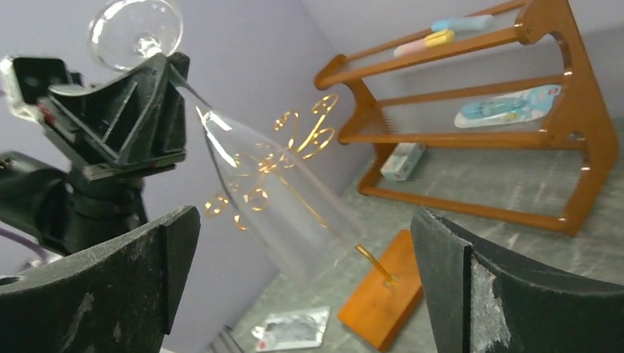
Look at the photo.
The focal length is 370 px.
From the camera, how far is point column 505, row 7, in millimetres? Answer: Looks like 503 mm.
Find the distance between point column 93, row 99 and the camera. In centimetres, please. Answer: 27.5 cm or so.
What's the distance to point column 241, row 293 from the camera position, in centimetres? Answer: I'd estimate 90.7 cm.
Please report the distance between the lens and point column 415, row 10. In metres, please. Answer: Maybe 0.740 m.
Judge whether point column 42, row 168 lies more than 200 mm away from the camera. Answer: yes
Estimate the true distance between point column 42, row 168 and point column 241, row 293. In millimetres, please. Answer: 653 mm or so.
